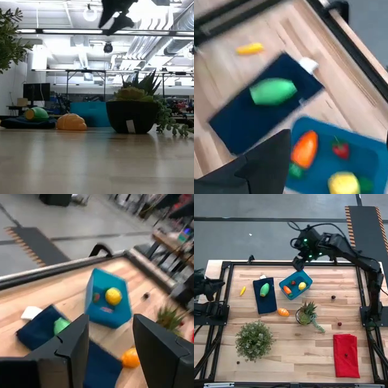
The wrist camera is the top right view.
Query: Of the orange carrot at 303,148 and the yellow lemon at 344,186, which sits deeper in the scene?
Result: orange carrot
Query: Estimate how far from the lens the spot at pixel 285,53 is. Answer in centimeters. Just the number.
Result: 48.0
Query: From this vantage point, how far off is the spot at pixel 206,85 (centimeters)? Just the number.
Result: 51.6
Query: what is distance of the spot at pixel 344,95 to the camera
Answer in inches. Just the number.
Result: 17.0
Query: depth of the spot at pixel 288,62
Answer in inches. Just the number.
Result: 18.4
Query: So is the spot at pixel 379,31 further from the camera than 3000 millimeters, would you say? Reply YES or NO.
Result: NO
